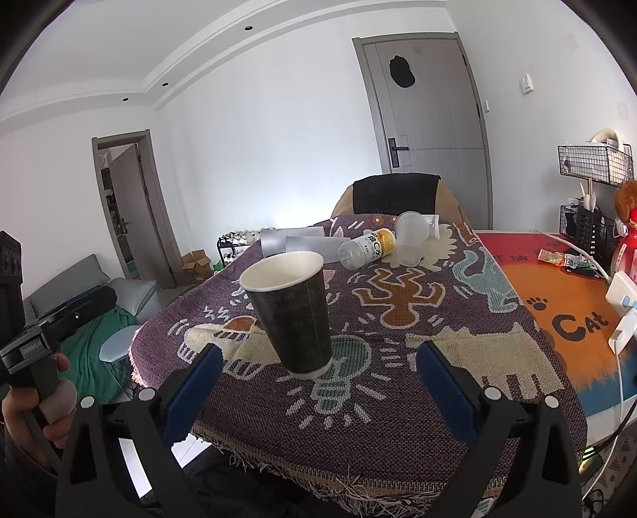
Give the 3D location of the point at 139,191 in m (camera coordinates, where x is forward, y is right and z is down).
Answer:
(2.328, -2.250, -1.025)

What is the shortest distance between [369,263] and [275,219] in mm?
1870

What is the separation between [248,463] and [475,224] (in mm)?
2076

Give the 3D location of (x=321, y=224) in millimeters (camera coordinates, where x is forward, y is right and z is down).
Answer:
(797, 10, -159)

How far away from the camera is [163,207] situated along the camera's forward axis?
2.453m

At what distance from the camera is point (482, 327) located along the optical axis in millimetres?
272

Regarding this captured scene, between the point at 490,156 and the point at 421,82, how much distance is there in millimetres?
766

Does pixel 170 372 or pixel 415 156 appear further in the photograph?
pixel 415 156

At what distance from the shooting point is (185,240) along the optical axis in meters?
2.732

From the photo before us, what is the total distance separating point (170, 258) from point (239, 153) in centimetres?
162.2

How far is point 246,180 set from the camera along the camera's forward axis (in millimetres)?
2171

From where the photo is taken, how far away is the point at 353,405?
0.224m

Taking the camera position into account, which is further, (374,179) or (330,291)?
(374,179)

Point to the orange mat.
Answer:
[573, 314]

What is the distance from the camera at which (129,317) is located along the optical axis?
1292 mm

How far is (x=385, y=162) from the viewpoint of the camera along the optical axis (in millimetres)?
1705

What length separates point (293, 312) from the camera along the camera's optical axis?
0.221m

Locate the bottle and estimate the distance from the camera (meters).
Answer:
[368,244], 0.508 meters

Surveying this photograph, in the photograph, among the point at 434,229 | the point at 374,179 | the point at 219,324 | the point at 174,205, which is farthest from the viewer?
the point at 174,205
